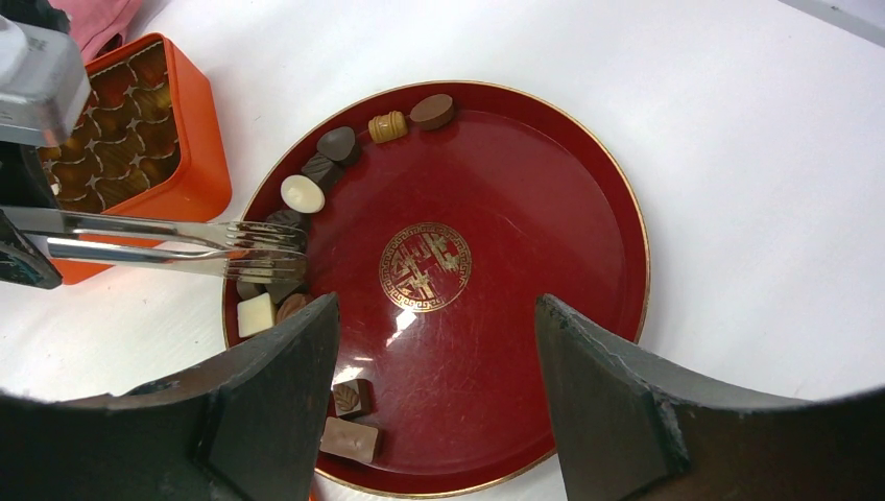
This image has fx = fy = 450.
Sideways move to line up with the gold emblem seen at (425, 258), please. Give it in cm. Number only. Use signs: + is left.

1.0

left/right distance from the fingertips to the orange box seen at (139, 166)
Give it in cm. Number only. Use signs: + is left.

25.0

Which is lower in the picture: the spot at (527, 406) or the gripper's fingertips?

the spot at (527, 406)

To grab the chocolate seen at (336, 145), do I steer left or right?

left

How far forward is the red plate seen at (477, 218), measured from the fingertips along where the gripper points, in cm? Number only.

15.0

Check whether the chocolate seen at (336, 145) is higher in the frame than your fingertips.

yes

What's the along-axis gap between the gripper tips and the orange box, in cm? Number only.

21.0

